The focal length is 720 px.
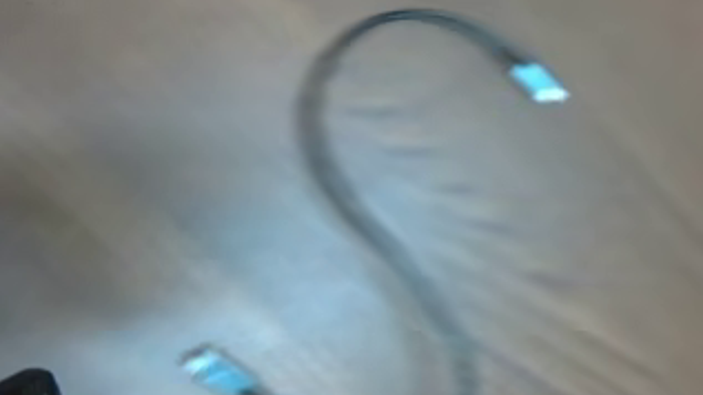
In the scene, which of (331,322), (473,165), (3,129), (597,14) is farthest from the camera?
(597,14)

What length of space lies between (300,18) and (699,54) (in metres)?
0.265

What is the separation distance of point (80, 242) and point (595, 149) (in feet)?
0.930

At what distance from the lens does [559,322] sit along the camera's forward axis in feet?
1.349

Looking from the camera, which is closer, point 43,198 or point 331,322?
point 43,198

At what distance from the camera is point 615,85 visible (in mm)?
425

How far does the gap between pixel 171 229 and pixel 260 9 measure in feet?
0.378

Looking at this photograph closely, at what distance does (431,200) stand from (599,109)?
0.125m

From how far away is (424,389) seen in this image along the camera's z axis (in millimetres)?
385

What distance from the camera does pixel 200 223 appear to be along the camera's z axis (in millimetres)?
351

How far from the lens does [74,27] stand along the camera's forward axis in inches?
13.18

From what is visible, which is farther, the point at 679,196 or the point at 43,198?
the point at 679,196

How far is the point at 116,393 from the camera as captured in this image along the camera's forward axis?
33.9 centimetres

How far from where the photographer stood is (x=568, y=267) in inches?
16.29

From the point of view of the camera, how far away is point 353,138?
1.227 ft

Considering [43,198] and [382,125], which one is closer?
[43,198]

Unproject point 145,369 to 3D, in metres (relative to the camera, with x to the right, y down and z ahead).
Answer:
(-0.093, 0.078, 0.343)

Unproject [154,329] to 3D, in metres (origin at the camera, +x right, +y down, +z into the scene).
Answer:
(-0.089, 0.060, 0.344)

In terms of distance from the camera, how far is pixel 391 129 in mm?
381

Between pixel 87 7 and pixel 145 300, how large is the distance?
0.446 ft

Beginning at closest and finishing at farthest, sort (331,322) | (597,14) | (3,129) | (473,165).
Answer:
(3,129)
(331,322)
(473,165)
(597,14)

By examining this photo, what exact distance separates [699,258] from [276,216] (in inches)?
10.80

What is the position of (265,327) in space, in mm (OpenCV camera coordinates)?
(-41, 63, 360)
